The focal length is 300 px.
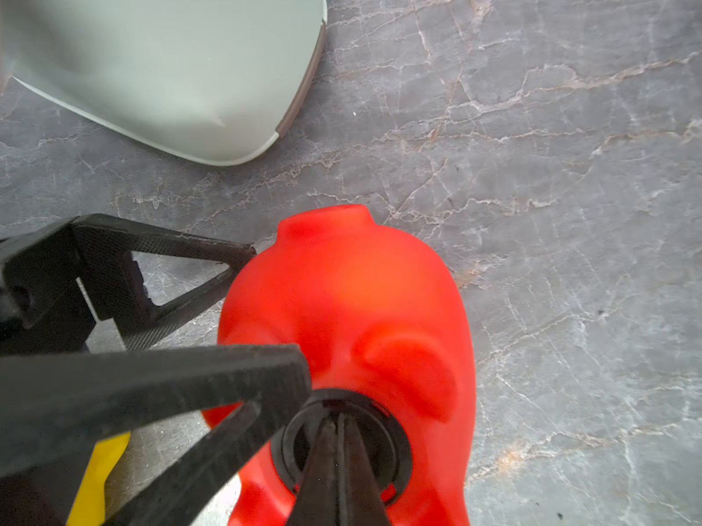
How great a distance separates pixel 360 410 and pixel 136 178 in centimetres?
22.0

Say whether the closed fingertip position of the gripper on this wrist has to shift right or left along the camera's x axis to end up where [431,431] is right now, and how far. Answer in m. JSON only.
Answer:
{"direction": "right", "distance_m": 0.028}

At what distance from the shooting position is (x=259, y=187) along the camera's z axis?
0.197 meters

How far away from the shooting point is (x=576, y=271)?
18.0 cm

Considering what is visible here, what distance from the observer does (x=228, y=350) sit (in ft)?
0.222

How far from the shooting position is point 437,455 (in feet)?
0.292

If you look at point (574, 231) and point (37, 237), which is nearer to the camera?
point (37, 237)

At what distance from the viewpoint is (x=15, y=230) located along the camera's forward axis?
0.209 m

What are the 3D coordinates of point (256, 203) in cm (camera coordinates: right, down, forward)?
(-6.5, -3.8, 19.7)

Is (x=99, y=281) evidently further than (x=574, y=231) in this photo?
No

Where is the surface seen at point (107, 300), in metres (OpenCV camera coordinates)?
(-0.115, 0.016, 0.133)

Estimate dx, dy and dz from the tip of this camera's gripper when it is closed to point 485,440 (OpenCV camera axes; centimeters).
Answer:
(8.3, 4.7, 8.2)

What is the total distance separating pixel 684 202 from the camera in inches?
7.03

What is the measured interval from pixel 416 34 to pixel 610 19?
0.116m

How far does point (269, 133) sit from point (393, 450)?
16.6 centimetres

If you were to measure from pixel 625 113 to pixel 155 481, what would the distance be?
0.273 meters

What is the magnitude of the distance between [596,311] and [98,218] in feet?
0.869

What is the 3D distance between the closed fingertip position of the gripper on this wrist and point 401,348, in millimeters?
36

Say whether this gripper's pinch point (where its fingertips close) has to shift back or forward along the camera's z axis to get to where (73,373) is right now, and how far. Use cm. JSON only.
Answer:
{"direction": "back", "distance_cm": 4.6}

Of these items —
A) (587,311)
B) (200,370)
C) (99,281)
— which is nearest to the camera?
(200,370)

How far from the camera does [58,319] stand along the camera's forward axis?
0.108 m

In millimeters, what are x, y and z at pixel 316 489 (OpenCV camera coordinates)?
(-8, 46, 64)

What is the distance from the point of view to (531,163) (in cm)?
18.6

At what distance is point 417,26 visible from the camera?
19.7 cm

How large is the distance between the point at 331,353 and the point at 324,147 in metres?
0.147

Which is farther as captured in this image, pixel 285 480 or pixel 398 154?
pixel 398 154

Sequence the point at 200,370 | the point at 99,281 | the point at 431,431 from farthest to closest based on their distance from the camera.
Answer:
the point at 99,281 > the point at 431,431 > the point at 200,370
